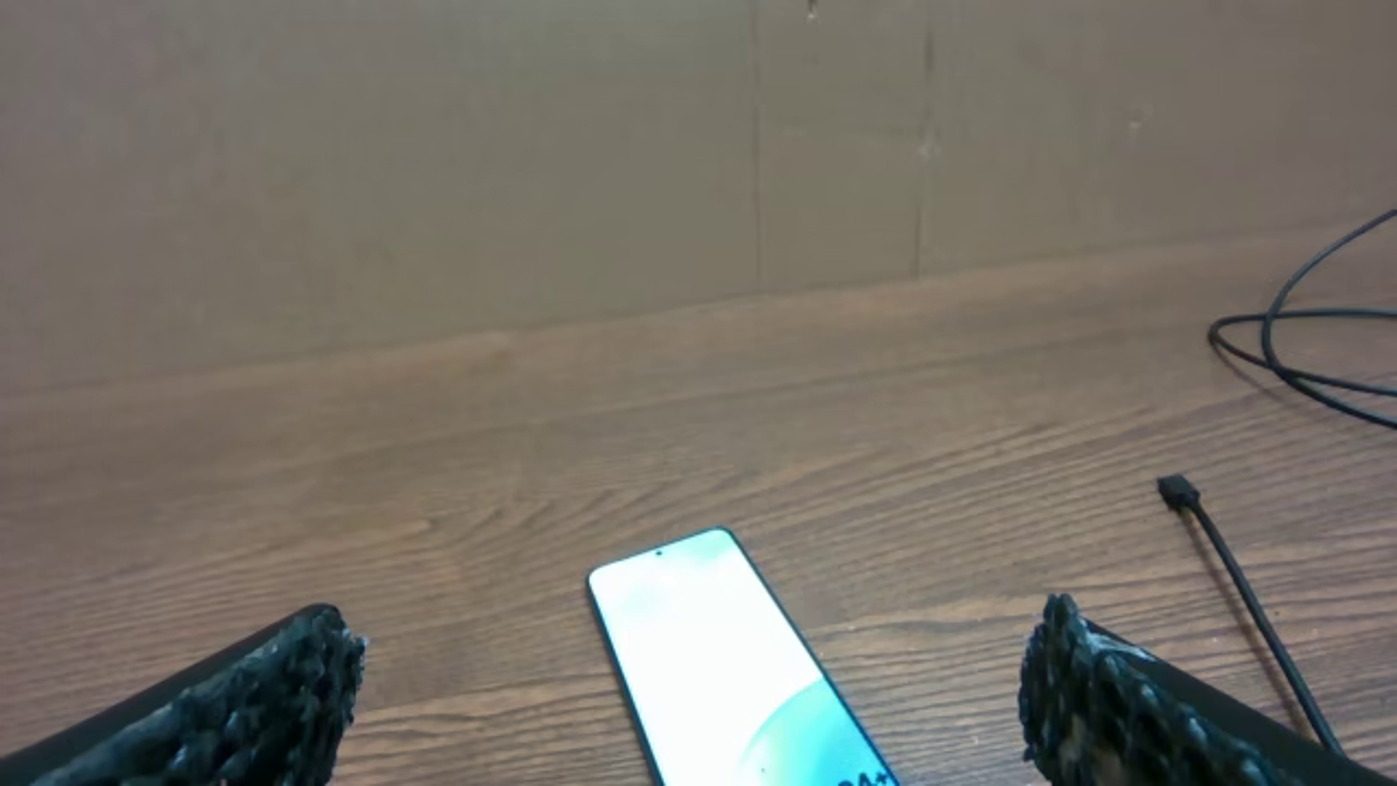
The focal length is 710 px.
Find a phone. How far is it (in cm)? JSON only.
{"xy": [745, 719], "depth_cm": 26.4}
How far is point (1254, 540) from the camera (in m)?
0.33
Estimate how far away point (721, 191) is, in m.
0.59
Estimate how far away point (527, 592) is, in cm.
34.0
